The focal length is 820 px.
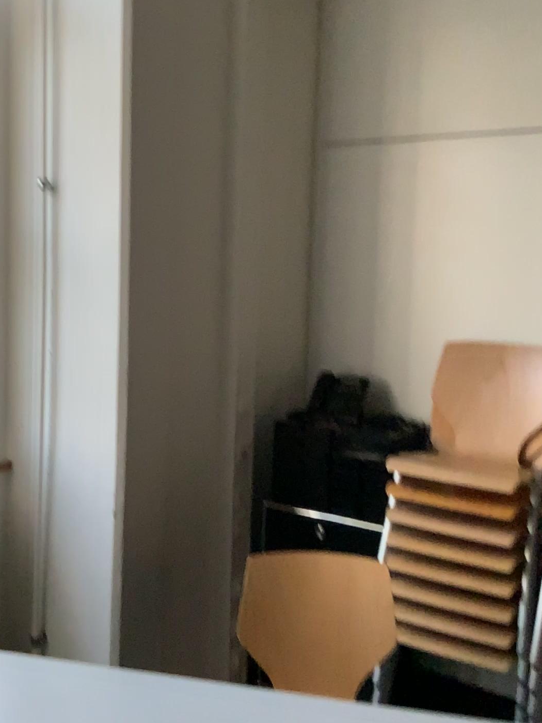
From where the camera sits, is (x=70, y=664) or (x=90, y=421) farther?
(x=90, y=421)

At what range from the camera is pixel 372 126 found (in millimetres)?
3282

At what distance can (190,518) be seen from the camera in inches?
119

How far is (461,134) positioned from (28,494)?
6.76 ft

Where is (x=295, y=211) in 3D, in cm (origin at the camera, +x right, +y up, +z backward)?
(10, 62, -339)

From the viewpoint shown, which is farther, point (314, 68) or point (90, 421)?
point (314, 68)

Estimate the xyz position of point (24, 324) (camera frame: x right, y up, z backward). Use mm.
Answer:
(-858, 130, -2858)

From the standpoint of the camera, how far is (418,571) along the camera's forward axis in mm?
2661

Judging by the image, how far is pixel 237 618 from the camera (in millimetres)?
2397

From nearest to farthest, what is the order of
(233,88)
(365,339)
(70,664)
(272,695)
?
(272,695) < (70,664) < (233,88) < (365,339)

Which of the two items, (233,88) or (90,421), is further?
(233,88)

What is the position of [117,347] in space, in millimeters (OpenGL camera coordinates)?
(-491, 45, -2630)

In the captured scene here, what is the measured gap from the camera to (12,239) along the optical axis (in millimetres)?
2809

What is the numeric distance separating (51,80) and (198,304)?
92 cm

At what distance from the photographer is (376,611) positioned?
7.71ft

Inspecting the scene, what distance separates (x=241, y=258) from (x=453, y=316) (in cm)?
84

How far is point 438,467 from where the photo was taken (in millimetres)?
2902

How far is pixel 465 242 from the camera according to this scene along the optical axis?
309 cm

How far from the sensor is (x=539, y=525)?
8.52 ft

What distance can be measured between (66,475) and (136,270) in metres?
0.75

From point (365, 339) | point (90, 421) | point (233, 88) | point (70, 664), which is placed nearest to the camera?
point (70, 664)

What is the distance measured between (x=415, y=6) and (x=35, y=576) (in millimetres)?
2559

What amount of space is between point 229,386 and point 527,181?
1327 mm
